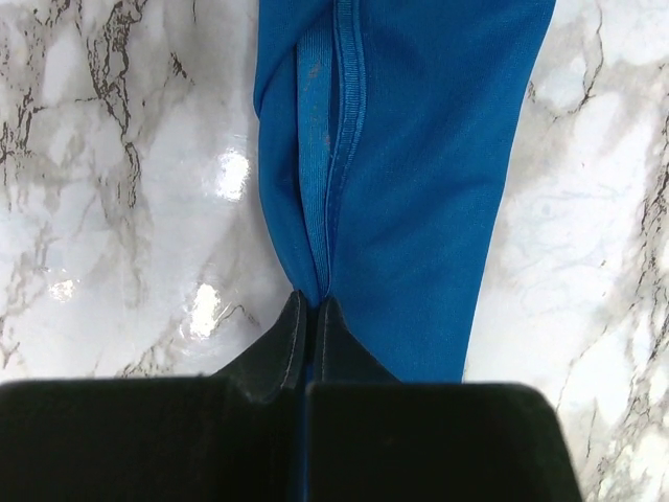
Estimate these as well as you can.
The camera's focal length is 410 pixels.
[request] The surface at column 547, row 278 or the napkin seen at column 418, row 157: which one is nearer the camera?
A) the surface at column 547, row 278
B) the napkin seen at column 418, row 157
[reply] B
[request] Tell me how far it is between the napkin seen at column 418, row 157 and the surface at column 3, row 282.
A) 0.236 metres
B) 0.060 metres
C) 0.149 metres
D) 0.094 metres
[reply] C
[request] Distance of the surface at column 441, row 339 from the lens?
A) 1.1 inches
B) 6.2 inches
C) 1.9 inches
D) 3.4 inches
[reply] B
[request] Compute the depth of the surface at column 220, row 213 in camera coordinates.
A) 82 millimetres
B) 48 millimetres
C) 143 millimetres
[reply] C
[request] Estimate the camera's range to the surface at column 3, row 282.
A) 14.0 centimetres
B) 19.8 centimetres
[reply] A
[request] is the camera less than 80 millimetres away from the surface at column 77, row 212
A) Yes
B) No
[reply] B
